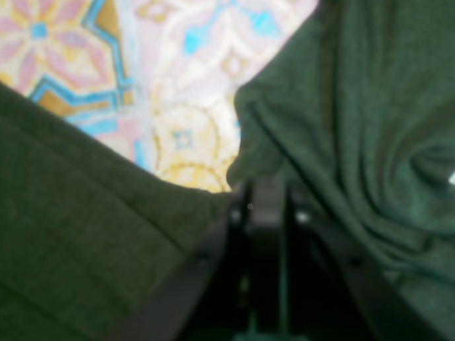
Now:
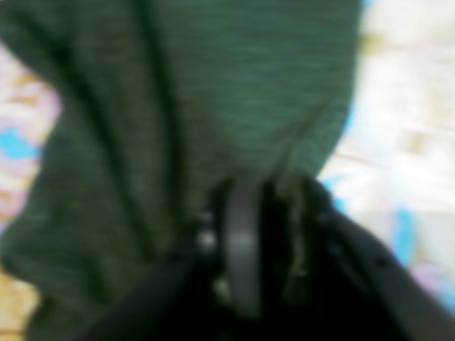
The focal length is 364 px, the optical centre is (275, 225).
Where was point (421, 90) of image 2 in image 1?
out of view
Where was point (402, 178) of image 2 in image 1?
out of view
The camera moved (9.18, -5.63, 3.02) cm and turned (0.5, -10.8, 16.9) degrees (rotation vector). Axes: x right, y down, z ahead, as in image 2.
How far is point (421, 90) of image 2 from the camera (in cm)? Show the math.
Match in image 1: out of view, so can't triangulate
Depth ≈ 10.3 cm
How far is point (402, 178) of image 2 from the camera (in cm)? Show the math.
Match in image 1: out of view, so can't triangulate
Depth ≈ 10.5 cm
